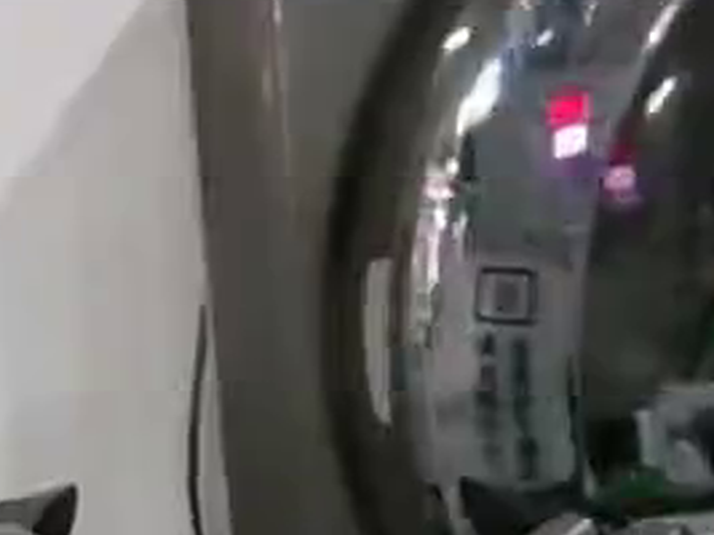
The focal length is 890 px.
What's the camera depth reading for the point at (70, 295)? [m] 1.25
Depth to the dryer seen at (250, 196), please. [m] 0.45
What is the depth value of the point at (212, 469)? [m] 1.28
Does the point at (319, 437) lie beyond 1 m of the camera? (Y/N) N
Let me know the depth of the point at (78, 151). [m] 1.26
Tell me the distance from the viewpoint to the point at (132, 373). [m] 1.26
If I drew a straight line from the point at (137, 298) to the dryer seen at (250, 196), how long would it be? [m] 0.86
